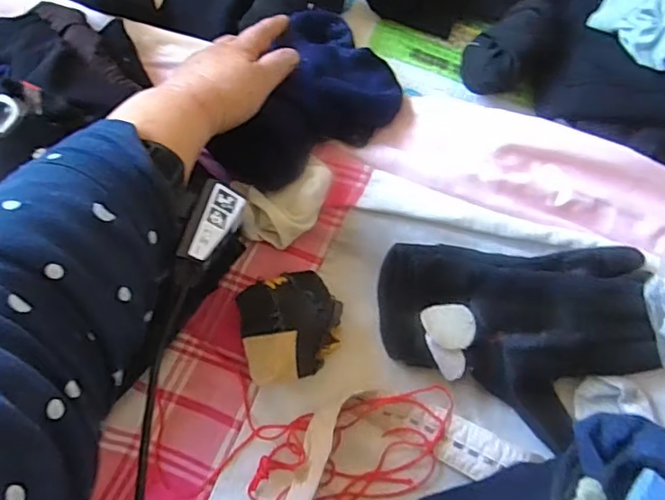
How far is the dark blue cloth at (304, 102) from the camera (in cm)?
50.3
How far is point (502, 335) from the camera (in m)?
0.414
